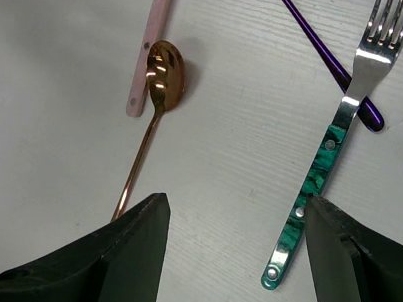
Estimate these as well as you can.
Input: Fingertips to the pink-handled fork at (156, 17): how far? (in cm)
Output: 20.9 cm
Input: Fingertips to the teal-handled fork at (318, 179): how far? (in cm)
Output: 10.8 cm
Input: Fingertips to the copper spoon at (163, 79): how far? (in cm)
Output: 15.9 cm
